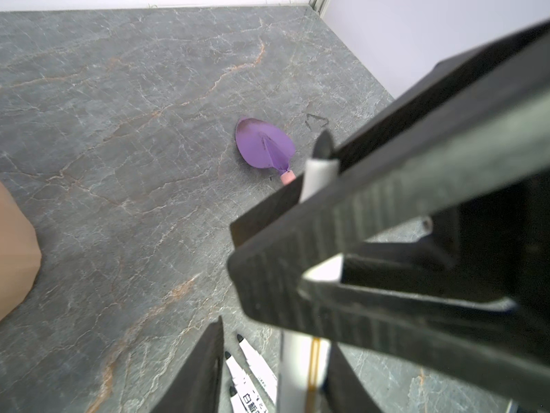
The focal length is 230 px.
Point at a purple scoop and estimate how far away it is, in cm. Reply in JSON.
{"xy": [265, 145], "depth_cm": 29.4}
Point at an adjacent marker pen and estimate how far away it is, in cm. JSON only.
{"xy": [235, 372], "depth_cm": 19.8}
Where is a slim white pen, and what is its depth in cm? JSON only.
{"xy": [260, 369], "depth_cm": 7.2}
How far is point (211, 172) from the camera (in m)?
0.284
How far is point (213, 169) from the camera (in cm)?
28.8
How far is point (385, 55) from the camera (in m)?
0.542
